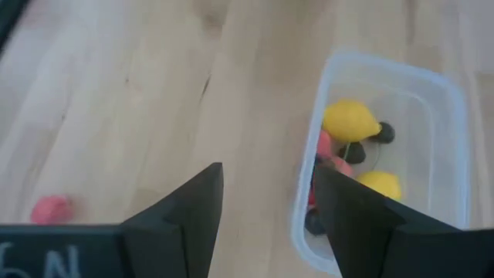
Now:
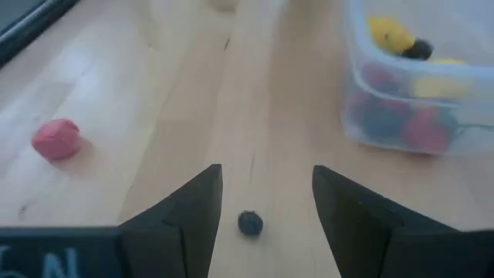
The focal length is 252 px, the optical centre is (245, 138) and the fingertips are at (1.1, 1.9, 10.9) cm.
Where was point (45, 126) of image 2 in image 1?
[39, 203]
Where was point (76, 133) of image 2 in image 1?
[68, 208]
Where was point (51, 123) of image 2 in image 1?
[45, 202]
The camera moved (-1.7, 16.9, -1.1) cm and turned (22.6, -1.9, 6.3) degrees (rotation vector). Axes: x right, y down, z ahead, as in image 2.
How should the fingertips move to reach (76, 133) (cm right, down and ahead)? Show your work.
Same point in image 1: (68, 208)
Lens distortion: small
Without the rotation = (68, 208) rotated by (-22.6, 1.9, -6.3) degrees = (56, 357)
Disparity in y = 357 - 133 = 224 px
Pixels from centre = 357 - 138 = 219 px
Depth = (focal length · move down - pixels from centre · move ahead) / disparity = (252 · 16.9 - 219 · (-1.1)) / 224 = (4258.8 - (-240.9)) / 224 = 4499.7 / 224 = 20.1 cm
Right of the camera = (x - centre x) · depth / focal length = (76 - 245) · 20.1 / 252 = -13.5 cm
Down from the camera = (y - centre y) · depth / focal length = (133 - 138) · 20.1 / 252 = -0.4 cm
From the fingertips = (right, down, depth) - fingertips = (-13.5, -0.4, 20.1) - (1.1, 1.9, 10.9) = (-14.6, -2.3, 9.2) cm
Would the fingertips close on that exact spot? no
